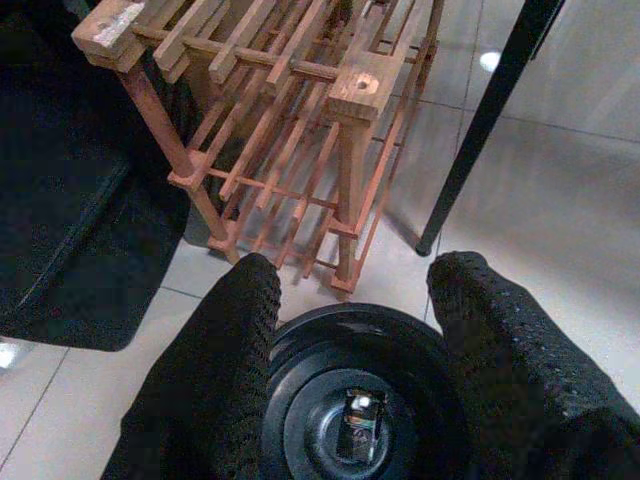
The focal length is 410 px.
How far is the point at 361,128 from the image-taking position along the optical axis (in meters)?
0.30

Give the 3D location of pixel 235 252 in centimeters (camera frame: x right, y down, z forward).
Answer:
(-14.9, 2.3, 66.4)

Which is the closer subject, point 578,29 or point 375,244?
point 375,244

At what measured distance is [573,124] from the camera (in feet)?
2.75

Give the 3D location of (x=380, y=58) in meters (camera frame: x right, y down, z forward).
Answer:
(0.039, -0.130, 0.291)

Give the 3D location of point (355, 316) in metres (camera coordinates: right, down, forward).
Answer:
(0.034, 0.090, 0.468)

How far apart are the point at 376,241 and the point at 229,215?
257mm

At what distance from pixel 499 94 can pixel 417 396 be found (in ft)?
1.25

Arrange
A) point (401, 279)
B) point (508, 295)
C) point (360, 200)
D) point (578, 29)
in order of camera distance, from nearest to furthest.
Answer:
point (508, 295) < point (360, 200) < point (401, 279) < point (578, 29)

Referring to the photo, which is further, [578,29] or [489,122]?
[578,29]

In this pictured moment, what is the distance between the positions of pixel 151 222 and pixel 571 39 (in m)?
0.99

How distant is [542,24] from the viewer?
1.040ft

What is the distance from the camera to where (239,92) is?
500mm

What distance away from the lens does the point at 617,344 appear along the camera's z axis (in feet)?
2.07

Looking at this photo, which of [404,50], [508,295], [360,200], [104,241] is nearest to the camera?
[508,295]

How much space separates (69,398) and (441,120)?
0.82m

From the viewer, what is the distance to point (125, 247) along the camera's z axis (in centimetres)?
55.9

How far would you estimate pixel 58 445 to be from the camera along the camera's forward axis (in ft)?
1.90

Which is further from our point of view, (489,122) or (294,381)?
(294,381)

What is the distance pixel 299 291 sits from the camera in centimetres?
68.2

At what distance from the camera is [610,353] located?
0.62m

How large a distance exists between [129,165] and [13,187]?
137mm
